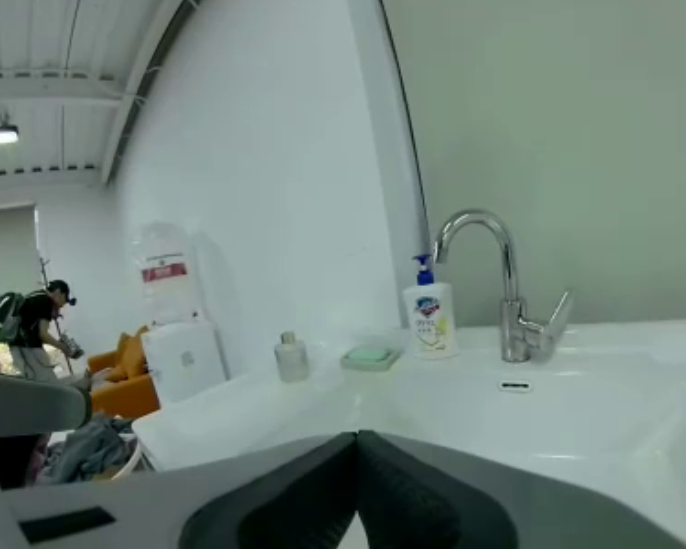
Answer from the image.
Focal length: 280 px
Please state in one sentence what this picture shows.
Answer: The picture shows a white washbasin with a chrome tap, a pump bottle, a soap dish and a small bottle, viewed from behind a gripper, with a person in the background on the left.
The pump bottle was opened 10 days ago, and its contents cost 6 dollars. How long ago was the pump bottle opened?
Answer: 10 days ago.
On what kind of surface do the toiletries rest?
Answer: They rest on the glossy white surface of a washbasin.
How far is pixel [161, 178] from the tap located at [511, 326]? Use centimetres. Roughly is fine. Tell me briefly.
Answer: About 204 cm, straight-line.
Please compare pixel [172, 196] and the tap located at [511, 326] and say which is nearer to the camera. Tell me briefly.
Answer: The tap located at [511, 326], by the look of it.
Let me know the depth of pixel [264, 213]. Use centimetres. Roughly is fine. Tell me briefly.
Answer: About 91 cm.
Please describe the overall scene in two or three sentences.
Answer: A glossy white washbasin with a curved chrome tap occupies the right side of the view, with a blue-topped pump bottle, a green item on a dish and a small clear bottle beside it. On the left, a person wearing a dark cap and a backpack stands near an orange sofa, and a pile of clothing or fabric lies in the lower left. Dark gripper fingers are visible at the bottom edge.
